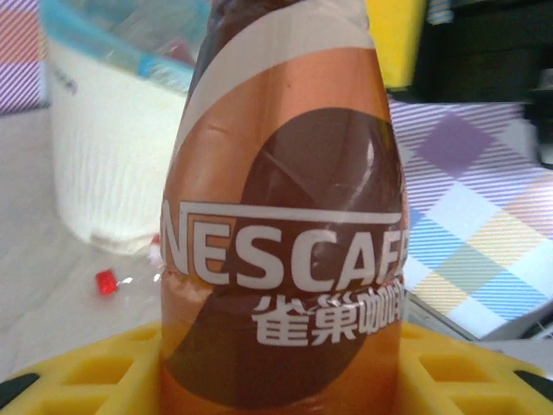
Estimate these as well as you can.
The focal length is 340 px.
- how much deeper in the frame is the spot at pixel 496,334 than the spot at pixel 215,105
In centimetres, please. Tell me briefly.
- Just about 62.2 centimetres.
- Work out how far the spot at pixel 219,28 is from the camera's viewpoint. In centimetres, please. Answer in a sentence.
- It's roughly 6.4 centimetres from the lens.
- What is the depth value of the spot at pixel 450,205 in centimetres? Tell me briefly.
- Around 61.5 centimetres.
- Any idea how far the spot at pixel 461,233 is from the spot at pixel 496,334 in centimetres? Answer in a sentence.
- They're about 23.8 centimetres apart.
